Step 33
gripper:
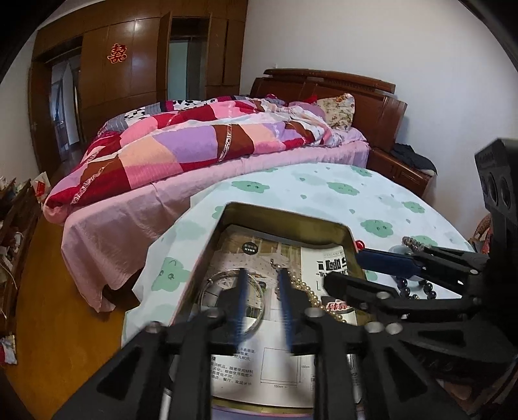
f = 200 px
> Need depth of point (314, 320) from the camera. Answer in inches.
Maybe 2.9 inches.
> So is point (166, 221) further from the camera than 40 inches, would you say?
No.
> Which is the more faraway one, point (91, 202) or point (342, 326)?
That would be point (91, 202).
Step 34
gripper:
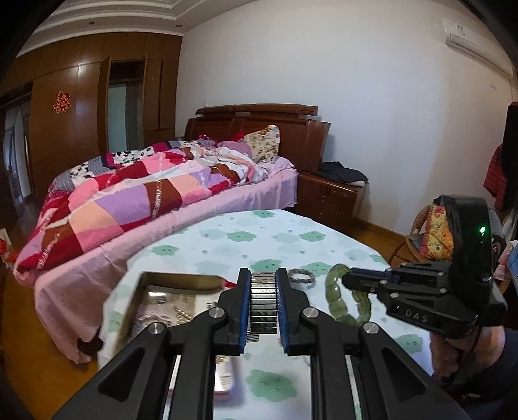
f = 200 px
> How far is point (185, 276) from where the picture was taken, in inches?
Depth: 12.1 inches.
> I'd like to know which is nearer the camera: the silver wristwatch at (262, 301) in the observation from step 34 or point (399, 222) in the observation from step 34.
It's the silver wristwatch at (262, 301) in the observation from step 34.
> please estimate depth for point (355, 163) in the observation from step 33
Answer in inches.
Point (355, 163) in the observation from step 33 sits about 49.7 inches away.
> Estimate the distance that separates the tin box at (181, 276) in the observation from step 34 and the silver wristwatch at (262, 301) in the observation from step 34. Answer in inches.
Estimated: 9.8 inches.
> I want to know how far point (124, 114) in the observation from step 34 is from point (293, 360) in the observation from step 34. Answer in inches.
About 169.1 inches.
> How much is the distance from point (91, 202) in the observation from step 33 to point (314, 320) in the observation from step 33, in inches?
roughly 29.6 inches
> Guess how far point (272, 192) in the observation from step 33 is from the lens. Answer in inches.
Somewhere near 13.3 inches.
